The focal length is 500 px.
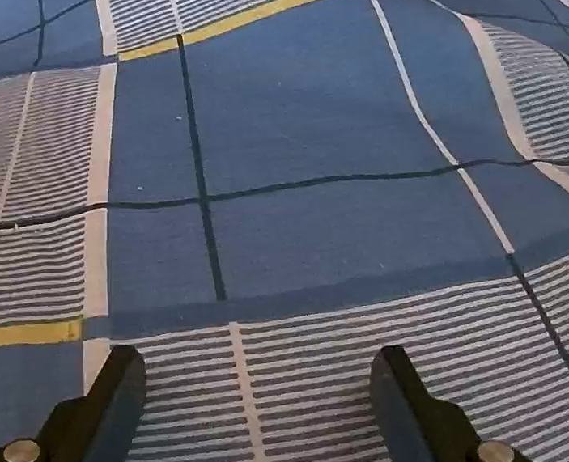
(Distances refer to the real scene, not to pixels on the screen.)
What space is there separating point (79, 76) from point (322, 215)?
0.141 m

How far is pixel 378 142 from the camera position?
0.187 m

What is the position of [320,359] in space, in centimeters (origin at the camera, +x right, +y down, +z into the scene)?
(0.9, 3.3, 12.6)

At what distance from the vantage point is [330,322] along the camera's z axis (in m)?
0.134

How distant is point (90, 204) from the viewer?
16.0 cm

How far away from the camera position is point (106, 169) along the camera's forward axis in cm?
17.2

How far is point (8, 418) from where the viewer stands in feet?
0.353

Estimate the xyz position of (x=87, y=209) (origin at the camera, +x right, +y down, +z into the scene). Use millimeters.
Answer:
(-66, -7, 158)

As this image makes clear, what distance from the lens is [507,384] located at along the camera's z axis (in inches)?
4.77

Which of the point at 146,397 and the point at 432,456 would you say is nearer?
the point at 432,456

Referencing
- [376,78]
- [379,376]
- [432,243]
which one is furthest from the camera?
[376,78]

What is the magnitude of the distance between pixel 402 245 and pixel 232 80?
0.110 meters

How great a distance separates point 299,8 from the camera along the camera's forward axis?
0.705 ft

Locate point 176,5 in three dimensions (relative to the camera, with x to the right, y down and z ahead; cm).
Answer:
(-5.4, -11.5, 23.0)

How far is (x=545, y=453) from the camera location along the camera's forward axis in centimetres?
10.6

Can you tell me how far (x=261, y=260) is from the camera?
0.485 ft

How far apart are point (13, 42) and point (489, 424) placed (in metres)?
0.290

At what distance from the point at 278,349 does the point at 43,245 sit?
8.3 cm

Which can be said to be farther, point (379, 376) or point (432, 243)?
point (432, 243)

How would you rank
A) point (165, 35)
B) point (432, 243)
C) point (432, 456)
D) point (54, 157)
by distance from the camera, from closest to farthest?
point (432, 456) < point (432, 243) < point (54, 157) < point (165, 35)

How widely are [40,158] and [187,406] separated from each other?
0.119 m

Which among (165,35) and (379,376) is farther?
(165,35)

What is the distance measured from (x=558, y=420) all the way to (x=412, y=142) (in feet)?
0.383
